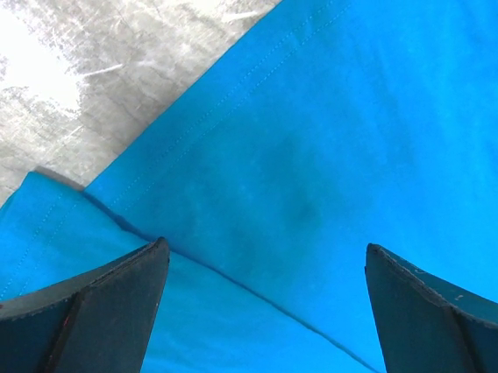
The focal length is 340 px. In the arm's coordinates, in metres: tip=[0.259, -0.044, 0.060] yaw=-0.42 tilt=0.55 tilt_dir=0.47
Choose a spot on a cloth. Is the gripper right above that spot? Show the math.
Cloth: pixel (359, 123)
Where the gripper would land: (236, 201)
Offset right in the image ~ 0.072 m
Offset up in the image ~ 0.040 m
Image right, in the arm's axes = (cos(yaw), sin(yaw)) = (cos(-0.42), sin(-0.42)) = (0.913, -0.408)
Image up, in the arm's axes = (-sin(yaw), cos(yaw)) = (0.408, 0.913)
Move = offset right * image right + offset up * image up = 0.072 * (0.913, -0.408) + 0.040 * (0.408, 0.913) = (0.082, 0.007) m
Goal = tip + move = (0.259, -0.044) + (0.082, 0.007) = (0.341, -0.037) m
Length of the move = sqrt(0.082**2 + 0.007**2) = 0.082 m
Lined up (within 0.02 m)? 0.082 >= 0.02, so no
